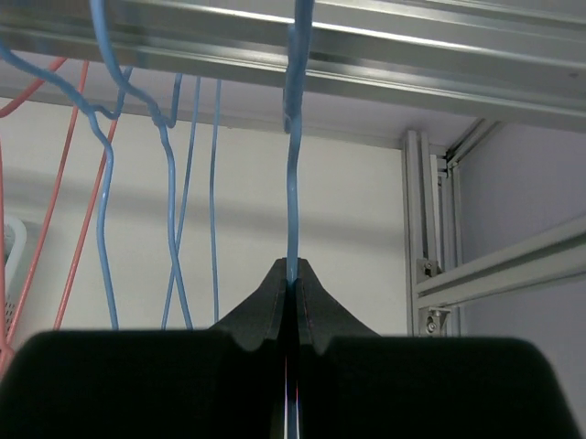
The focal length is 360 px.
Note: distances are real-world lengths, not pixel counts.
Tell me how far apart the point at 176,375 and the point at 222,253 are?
1.886ft

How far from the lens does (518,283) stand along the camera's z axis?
335 mm

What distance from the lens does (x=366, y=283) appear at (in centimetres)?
59.7

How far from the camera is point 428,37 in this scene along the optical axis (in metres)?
0.118

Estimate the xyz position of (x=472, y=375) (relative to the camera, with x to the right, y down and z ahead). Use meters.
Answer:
(0.016, 0.013, 0.031)

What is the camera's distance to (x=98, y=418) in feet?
0.097

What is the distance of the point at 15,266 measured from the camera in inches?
18.38

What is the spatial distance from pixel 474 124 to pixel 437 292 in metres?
0.337

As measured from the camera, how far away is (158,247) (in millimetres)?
590

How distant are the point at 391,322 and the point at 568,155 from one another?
33.7 centimetres

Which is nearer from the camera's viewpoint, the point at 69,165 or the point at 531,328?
the point at 531,328

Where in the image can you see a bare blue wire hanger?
[293,183]

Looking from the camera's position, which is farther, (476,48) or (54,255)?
(54,255)

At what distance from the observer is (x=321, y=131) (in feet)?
2.268

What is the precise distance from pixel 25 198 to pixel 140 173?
7.54 inches

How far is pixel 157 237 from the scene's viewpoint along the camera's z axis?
23.41 inches

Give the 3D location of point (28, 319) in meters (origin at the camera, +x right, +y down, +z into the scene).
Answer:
(-0.402, 0.145, 0.536)

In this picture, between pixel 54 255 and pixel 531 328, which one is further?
pixel 54 255
